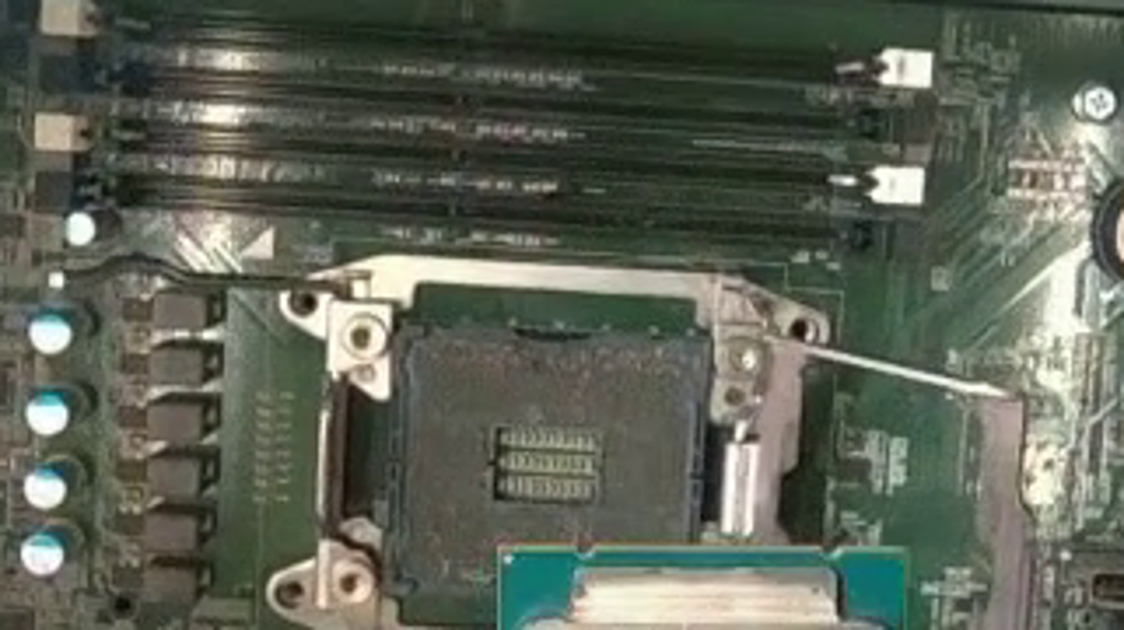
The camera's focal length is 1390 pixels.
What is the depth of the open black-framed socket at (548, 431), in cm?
25.7
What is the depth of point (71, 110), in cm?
24.7
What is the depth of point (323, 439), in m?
0.26
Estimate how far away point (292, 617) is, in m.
0.27
